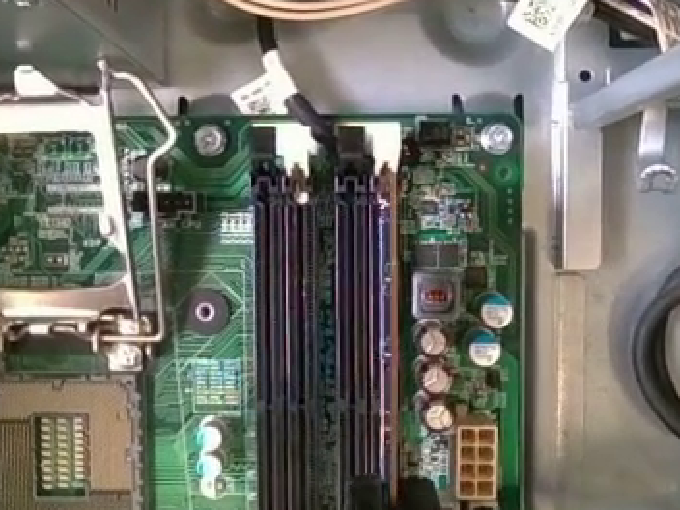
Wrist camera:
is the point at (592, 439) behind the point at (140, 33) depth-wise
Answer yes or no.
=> yes
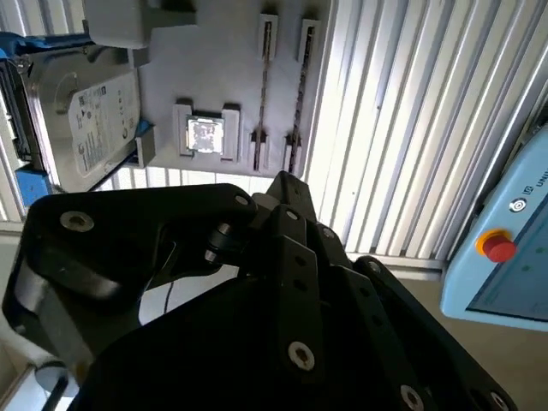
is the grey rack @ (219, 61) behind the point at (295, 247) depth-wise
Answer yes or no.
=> yes
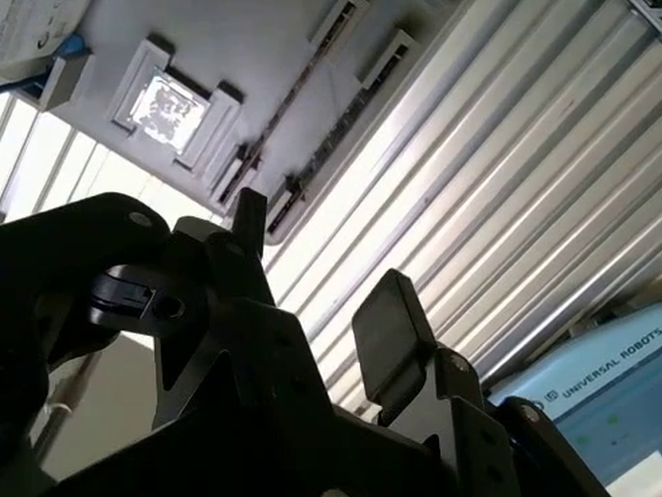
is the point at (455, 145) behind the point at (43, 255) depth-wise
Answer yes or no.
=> yes
